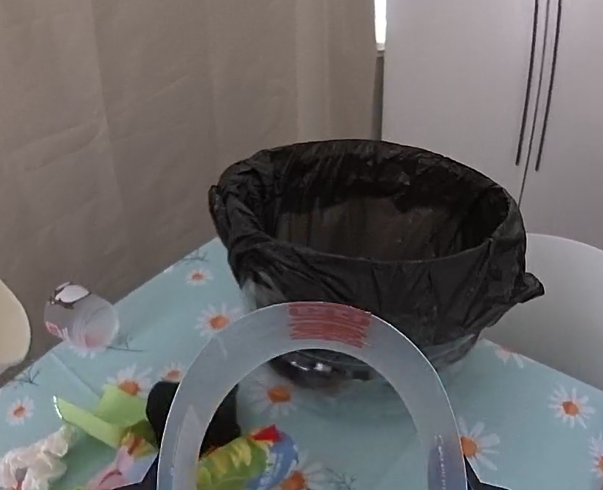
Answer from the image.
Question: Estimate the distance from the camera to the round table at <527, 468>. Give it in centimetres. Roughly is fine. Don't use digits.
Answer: Thirty-three centimetres.

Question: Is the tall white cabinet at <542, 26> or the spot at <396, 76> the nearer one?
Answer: The tall white cabinet at <542, 26>.

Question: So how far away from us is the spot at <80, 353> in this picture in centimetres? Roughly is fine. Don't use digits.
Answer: Forty-eight centimetres.

